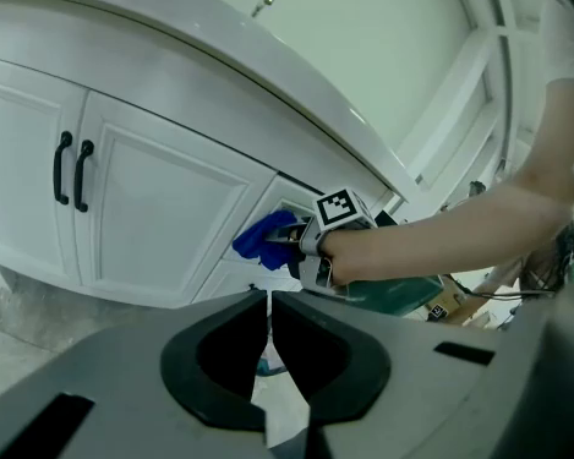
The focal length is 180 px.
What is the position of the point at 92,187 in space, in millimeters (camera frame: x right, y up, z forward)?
(-266, 49, 169)

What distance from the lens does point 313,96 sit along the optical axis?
0.175 m

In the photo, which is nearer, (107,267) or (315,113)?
(315,113)

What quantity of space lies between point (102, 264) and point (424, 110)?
1.780 meters

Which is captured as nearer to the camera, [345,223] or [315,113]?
[315,113]

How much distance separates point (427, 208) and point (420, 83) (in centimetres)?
125.4

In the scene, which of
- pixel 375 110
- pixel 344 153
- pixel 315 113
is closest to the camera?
pixel 315 113

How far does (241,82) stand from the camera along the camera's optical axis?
0.167 meters

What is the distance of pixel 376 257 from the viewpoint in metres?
0.236

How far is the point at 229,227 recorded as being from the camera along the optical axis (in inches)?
12.23

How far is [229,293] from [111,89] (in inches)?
18.80

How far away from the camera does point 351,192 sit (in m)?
0.271

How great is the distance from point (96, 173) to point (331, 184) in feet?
1.223

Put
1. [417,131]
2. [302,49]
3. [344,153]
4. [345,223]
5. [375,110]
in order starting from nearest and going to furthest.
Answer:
[345,223]
[344,153]
[302,49]
[375,110]
[417,131]

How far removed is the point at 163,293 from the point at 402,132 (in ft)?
4.988

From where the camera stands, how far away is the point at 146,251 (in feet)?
0.915

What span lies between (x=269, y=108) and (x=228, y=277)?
358 millimetres

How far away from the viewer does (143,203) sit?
220mm

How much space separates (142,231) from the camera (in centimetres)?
24.9

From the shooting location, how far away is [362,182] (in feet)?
1.191

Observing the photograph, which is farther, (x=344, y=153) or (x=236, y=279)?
(x=236, y=279)

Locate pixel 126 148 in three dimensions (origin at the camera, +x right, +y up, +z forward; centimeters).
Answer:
(-19.4, 9.4, 16.2)

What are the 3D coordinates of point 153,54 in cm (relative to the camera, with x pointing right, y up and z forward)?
(-13.3, 17.6, 10.8)
